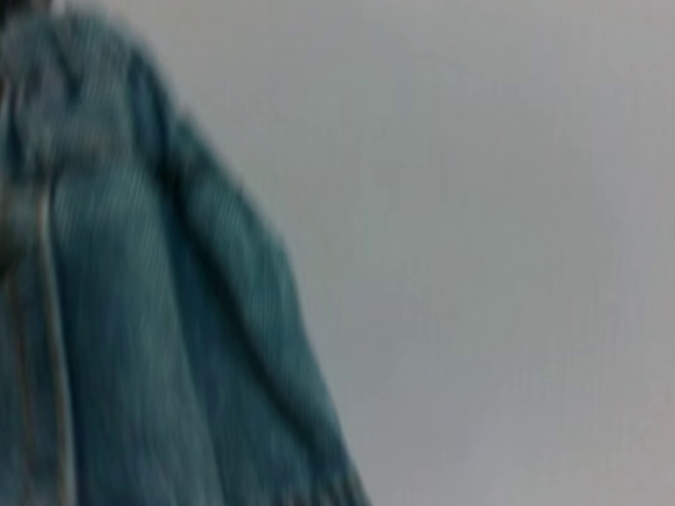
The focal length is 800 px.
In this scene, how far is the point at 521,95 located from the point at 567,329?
0.13 metres

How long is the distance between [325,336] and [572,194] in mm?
163

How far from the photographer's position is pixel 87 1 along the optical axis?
0.47m

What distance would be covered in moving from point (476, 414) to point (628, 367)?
8.9 centimetres

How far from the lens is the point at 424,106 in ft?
1.47

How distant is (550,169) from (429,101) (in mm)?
78

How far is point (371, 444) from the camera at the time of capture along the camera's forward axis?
1.545 ft

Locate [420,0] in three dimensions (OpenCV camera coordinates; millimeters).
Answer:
(47, -141, 444)

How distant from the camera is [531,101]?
439 millimetres

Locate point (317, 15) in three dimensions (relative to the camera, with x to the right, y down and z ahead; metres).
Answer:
(-0.011, -0.135, 0.454)

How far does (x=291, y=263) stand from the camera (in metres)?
0.47

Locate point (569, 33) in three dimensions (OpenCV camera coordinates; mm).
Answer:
(127, -120, 432)

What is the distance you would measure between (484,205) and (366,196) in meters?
0.07

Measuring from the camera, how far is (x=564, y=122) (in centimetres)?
43.7

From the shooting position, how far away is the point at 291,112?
46.1 centimetres

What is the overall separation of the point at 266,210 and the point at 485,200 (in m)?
0.13

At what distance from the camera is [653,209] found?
0.43m

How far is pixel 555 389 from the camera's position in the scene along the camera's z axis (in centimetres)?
45.0
